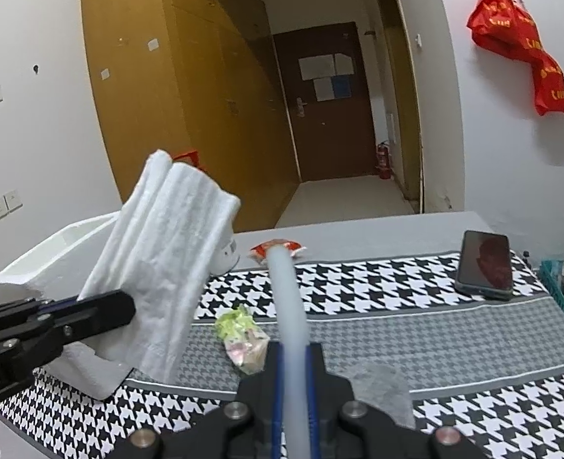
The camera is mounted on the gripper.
the spot at pixel (322,131) depth value ... 12.3 feet
farther item, the spot at pixel (59,191) vs the spot at pixel (33,238) ... The spot at pixel (59,191)
farther-by the spot at pixel (144,163) vs the spot at pixel (186,293) ... 4.6 feet
depth to the spot at pixel (113,84) ... 4.6 feet
the spot at pixel (186,293) ↔ the spot at pixel (33,238) distance ... 4.7 feet
